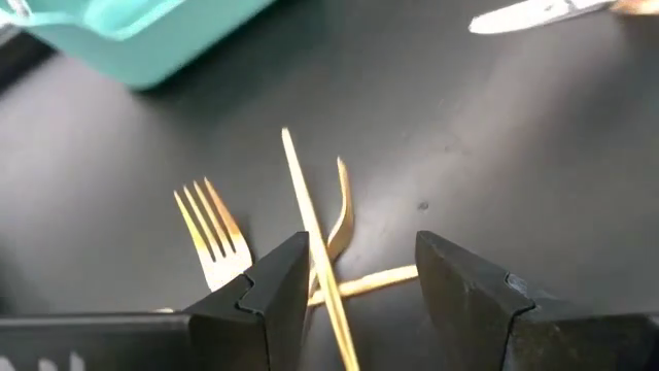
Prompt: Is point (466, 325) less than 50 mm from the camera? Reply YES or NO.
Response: NO

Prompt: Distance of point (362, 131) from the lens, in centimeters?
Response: Approx. 20.6 cm

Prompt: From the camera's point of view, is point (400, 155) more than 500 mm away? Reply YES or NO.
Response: NO

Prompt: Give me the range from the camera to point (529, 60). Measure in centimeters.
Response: Approx. 20.3 cm

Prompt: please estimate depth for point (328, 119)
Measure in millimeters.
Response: Approx. 213 mm

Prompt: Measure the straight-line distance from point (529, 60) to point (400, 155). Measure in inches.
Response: Approx. 4.0 in

